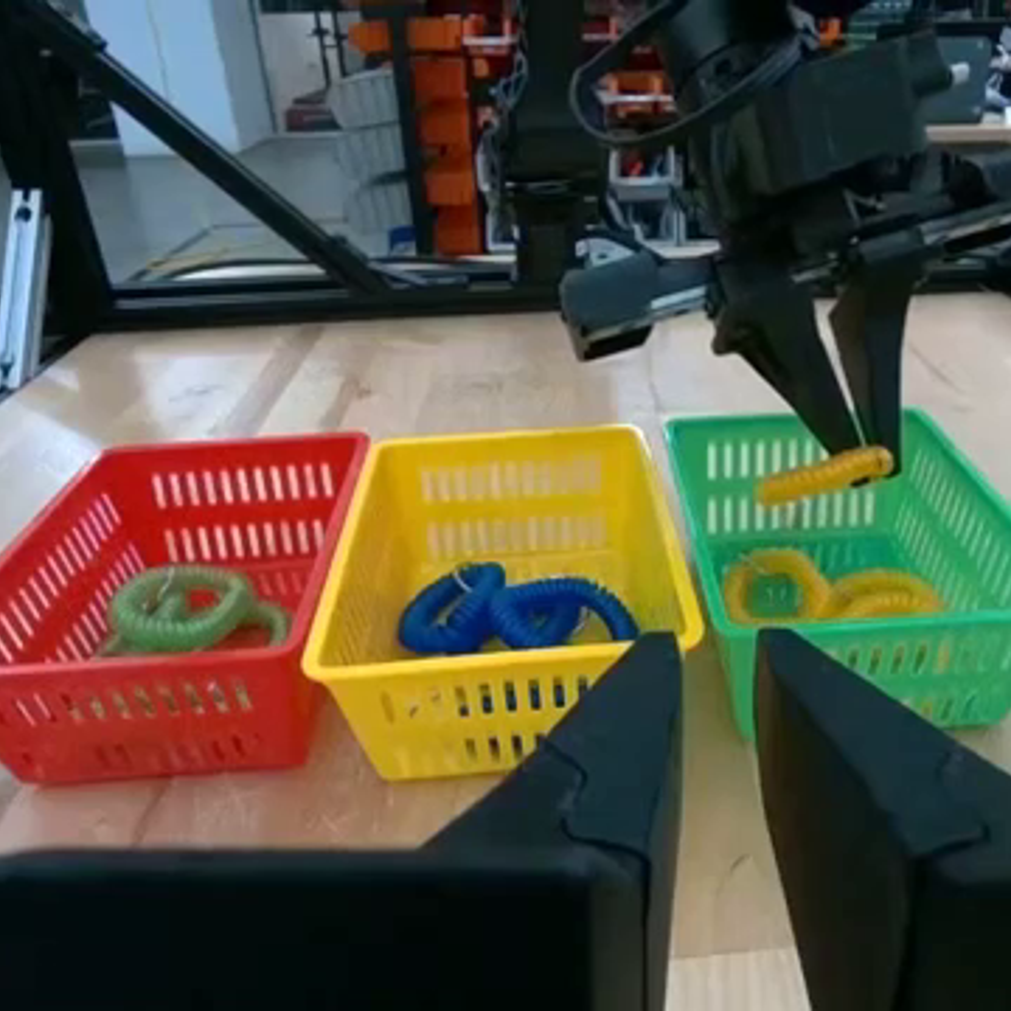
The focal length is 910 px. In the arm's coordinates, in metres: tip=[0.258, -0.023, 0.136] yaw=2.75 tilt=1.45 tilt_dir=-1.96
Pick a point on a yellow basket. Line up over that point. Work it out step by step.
Yellow basket: at (540, 504)
Spot straight below the gripper: below the picture
Offset right in the picture ~ -0.048 m
Offset up in the picture ~ 0.252 m
Picture right, in the arm's axes = (cos(yaw), sin(yaw)) = (cos(2.75), sin(2.75)) = (-0.924, 0.382)
Picture up, in the arm's axes = (-sin(yaw), cos(yaw)) = (-0.382, -0.924)
Move = offset right * picture right + offset up * picture up = -0.048 * (-0.924, 0.382) + 0.252 * (-0.382, -0.924) = (-0.052, -0.251) m
Goal = tip + move = (0.258, -0.023) + (-0.052, -0.251) = (0.206, -0.274) m
Length of the move = sqrt((-0.052)**2 + (-0.251)**2) = 0.256 m
Lined up to begin with (within 0.02 m)? 0.256 >= 0.02, so no
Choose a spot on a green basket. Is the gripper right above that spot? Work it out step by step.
Green basket: at (928, 523)
Spot straight below the gripper: below the picture
Offset right in the picture ~ 0.106 m
Offset up in the picture ~ 0.228 m
Picture right, in the arm's axes = (cos(yaw), sin(yaw)) = (cos(2.75), sin(2.75)) = (-0.924, 0.382)
Picture up, in the arm's axes = (-sin(yaw), cos(yaw)) = (-0.382, -0.924)
Move = offset right * picture right + offset up * picture up = 0.106 * (-0.924, 0.382) + 0.228 * (-0.382, -0.924) = (-0.185, -0.170) m
Goal = tip + move = (0.258, -0.023) + (-0.185, -0.170) = (0.073, -0.193) m
Length of the move = sqrt((-0.185)**2 + (-0.170)**2) = 0.251 m
Lined up (within 0.02 m)? 0.251 >= 0.02, so no
